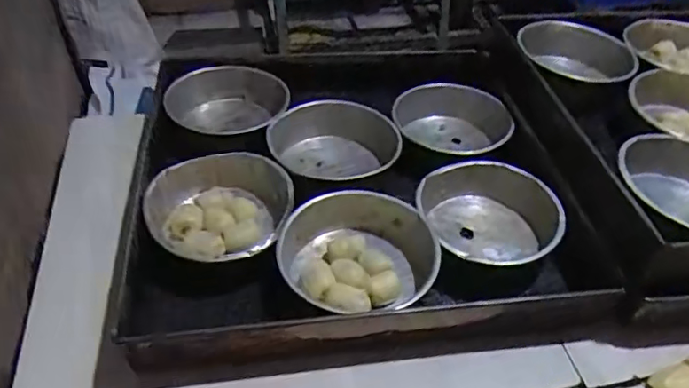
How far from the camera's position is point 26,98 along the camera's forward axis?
1.317 meters

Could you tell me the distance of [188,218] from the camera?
0.589m

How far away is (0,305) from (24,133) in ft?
1.400

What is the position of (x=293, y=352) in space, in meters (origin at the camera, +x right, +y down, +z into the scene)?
(-0.046, 0.143, 0.487)

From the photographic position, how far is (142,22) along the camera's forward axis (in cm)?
196.3

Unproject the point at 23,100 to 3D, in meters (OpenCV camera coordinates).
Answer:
(-0.764, -0.221, 1.315)

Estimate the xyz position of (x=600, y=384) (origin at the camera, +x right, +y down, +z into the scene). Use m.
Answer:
(0.237, 0.176, 0.494)

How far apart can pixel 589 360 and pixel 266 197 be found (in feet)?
1.216

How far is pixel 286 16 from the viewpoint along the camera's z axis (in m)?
2.704

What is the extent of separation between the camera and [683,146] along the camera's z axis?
58.6 centimetres

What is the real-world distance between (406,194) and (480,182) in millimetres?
90

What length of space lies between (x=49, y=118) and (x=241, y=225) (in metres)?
1.018

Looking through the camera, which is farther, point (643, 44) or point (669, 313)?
point (643, 44)

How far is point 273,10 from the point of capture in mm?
2722

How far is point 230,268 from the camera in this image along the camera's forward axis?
0.522 metres

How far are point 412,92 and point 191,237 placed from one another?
35.9cm

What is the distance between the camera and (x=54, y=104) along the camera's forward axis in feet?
4.478

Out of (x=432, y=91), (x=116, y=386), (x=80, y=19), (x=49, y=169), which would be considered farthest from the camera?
(x=80, y=19)

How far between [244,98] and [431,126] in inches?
10.75

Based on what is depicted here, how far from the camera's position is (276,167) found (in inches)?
23.93

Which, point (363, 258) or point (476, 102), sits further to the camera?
point (476, 102)

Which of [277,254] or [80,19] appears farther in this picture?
[80,19]

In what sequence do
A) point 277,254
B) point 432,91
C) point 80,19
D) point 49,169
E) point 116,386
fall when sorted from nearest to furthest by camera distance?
point 116,386 < point 277,254 < point 432,91 < point 49,169 < point 80,19
